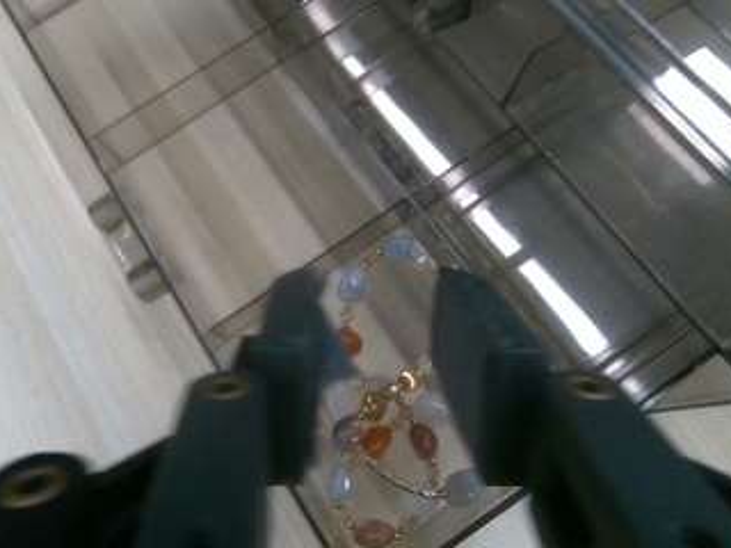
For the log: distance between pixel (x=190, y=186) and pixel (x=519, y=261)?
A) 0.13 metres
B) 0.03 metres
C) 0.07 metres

A)

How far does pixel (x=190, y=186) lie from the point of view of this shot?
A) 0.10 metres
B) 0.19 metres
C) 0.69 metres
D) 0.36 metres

B)

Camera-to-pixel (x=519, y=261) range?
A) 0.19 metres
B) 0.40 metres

A)

